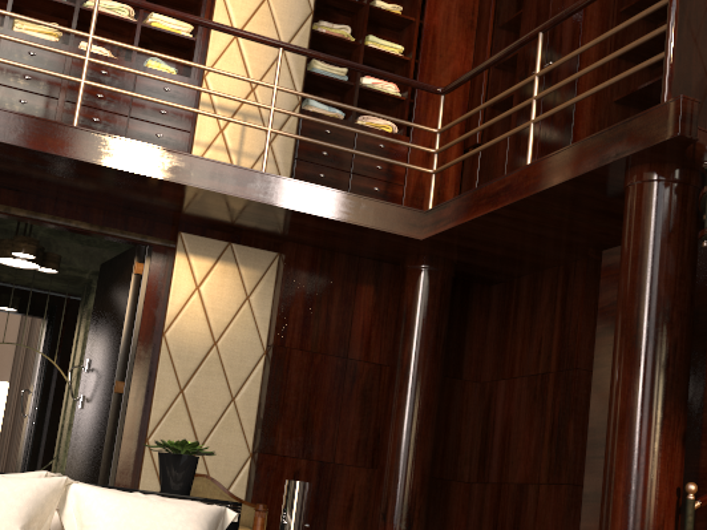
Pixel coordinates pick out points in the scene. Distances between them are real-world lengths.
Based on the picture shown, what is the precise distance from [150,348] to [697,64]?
3313 millimetres

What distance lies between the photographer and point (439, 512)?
22.6 ft

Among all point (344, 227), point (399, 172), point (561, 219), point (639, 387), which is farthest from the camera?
point (399, 172)

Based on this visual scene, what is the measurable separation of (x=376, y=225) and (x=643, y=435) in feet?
7.37

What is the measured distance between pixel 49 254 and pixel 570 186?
11.5 ft

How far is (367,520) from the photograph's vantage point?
671cm

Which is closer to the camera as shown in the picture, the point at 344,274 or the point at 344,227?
the point at 344,227

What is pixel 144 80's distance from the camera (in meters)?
6.78

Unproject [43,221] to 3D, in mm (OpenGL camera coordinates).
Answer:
(-1693, 237, -6502)

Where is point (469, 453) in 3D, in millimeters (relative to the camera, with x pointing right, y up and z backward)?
(699, -1135, -7035)

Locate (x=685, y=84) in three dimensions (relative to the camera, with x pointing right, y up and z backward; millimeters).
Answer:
(1689, 920, -5984)

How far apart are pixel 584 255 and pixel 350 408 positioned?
161 centimetres

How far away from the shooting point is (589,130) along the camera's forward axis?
641 cm

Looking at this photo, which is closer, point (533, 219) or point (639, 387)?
point (639, 387)

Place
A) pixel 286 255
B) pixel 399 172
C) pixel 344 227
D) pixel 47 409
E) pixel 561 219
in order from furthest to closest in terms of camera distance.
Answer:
pixel 47 409
pixel 399 172
pixel 286 255
pixel 344 227
pixel 561 219

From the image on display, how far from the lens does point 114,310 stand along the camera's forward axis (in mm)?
6858

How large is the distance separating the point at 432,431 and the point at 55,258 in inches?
101

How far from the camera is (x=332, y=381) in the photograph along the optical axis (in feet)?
22.2

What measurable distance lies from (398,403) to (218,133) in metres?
1.87

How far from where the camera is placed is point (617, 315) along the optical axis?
15.6ft

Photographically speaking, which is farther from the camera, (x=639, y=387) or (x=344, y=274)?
(x=344, y=274)

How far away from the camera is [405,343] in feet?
21.8

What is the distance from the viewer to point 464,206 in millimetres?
6005
